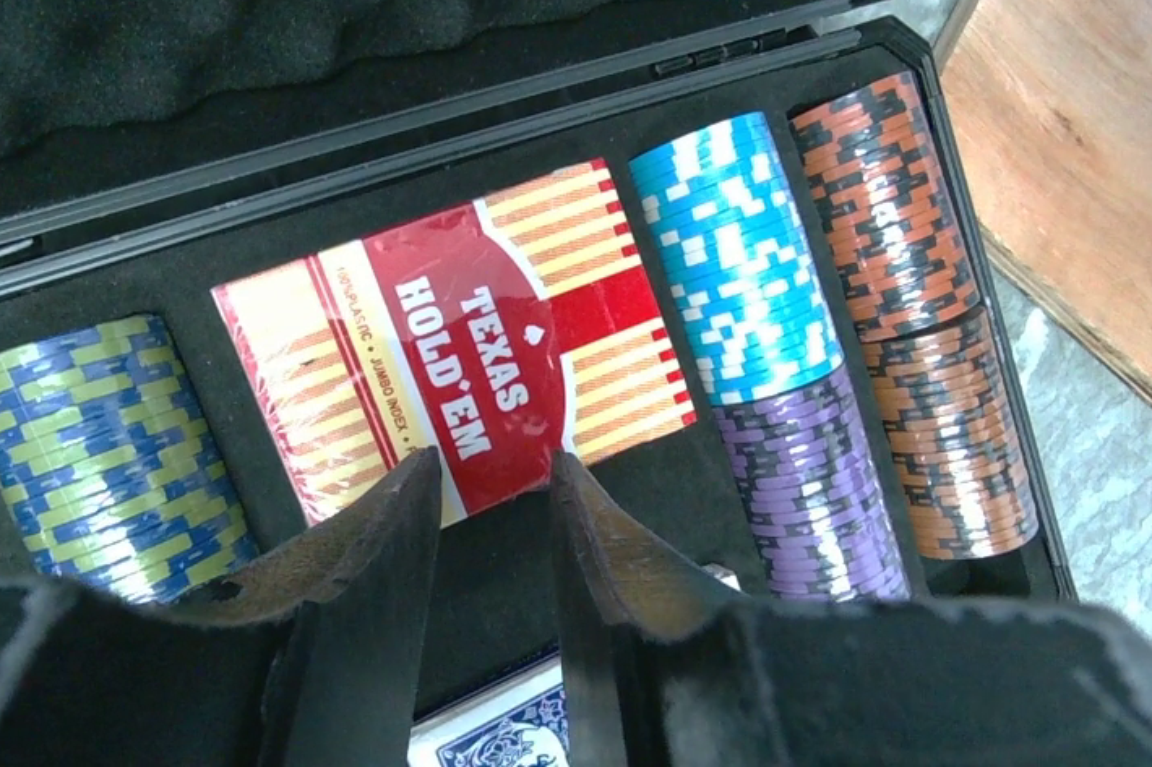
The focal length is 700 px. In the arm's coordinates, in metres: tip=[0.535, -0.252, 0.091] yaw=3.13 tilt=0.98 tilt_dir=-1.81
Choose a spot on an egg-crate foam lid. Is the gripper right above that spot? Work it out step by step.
Egg-crate foam lid: pixel (161, 54)
Spot straight below the gripper: (482, 461)
Gap right in the picture: about -0.068 m
Gap up in the picture: about 0.082 m
Picture right, in the arm's axes = (cos(yaw), sin(yaw)) = (cos(3.13), sin(3.13)) = (-1.000, 0.012)
Picture up, in the arm's axes = (-sin(yaw), cos(yaw)) = (-0.012, -1.000)
Move = gap right * picture right + gap up * picture up = -0.068 * (-1.000, 0.012) + 0.082 * (-0.012, -1.000) = (0.067, -0.083) m
Target = tip + move = (0.535, -0.252) + (0.067, -0.083) = (0.602, -0.335) m
Distance to move = sqrt(0.067^2 + (-0.083)^2) = 0.107 m
Lined up (within 0.02 m)? 0.107 >= 0.02, so no
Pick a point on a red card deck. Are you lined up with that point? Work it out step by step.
Red card deck: pixel (469, 336)
Spot straight below the gripper: (482, 461)
Gap right in the picture: about -0.003 m
Gap up in the picture: about 0.028 m
Picture right, in the arm's axes = (cos(yaw), sin(yaw)) = (cos(3.13), sin(3.13)) = (-1.000, 0.012)
Picture up, in the arm's axes = (-sin(yaw), cos(yaw)) = (-0.012, -1.000)
Move = gap right * picture right + gap up * picture up = -0.003 * (-1.000, 0.012) + 0.028 * (-0.012, -1.000) = (0.003, -0.028) m
Target = tip + move = (0.535, -0.252) + (0.003, -0.028) = (0.538, -0.280) m
Distance to move = sqrt(0.003^2 + (-0.028)^2) = 0.028 m
Lined up (within 0.02 m)? 0.028 >= 0.02, so no
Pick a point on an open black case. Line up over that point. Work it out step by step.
Open black case: pixel (323, 167)
Spot straight below the gripper: (482, 461)
Gap right in the picture: about -0.036 m
Gap up in the picture: about 0.065 m
Picture right, in the arm's axes = (cos(yaw), sin(yaw)) = (cos(3.13), sin(3.13)) = (-1.000, 0.012)
Picture up, in the arm's axes = (-sin(yaw), cos(yaw)) = (-0.012, -1.000)
Move = gap right * picture right + gap up * picture up = -0.036 * (-1.000, 0.012) + 0.065 * (-0.012, -1.000) = (0.035, -0.065) m
Target = tip + move = (0.535, -0.252) + (0.035, -0.065) = (0.570, -0.317) m
Distance to move = sqrt(0.035^2 + (-0.065)^2) = 0.074 m
Lined up already (within 0.02 m)? 0.074 >= 0.02, so no
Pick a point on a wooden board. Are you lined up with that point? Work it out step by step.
Wooden board: pixel (1100, 184)
Spot straight below the gripper: (482, 461)
Gap right in the picture: about 0.271 m
Gap up in the picture: about 0.108 m
Picture right, in the arm's axes = (cos(yaw), sin(yaw)) = (cos(3.13), sin(3.13)) = (-1.000, 0.012)
Picture up, in the arm's axes = (-sin(yaw), cos(yaw)) = (-0.012, -1.000)
Move = gap right * picture right + gap up * picture up = 0.271 * (-1.000, 0.012) + 0.108 * (-0.012, -1.000) = (-0.272, -0.105) m
Target = tip + move = (0.535, -0.252) + (-0.272, -0.105) = (0.263, -0.357) m
Distance to move = sqrt((-0.272)^2 + (-0.105)^2) = 0.292 m
Lined up (within 0.02 m)? 0.292 >= 0.02, so no
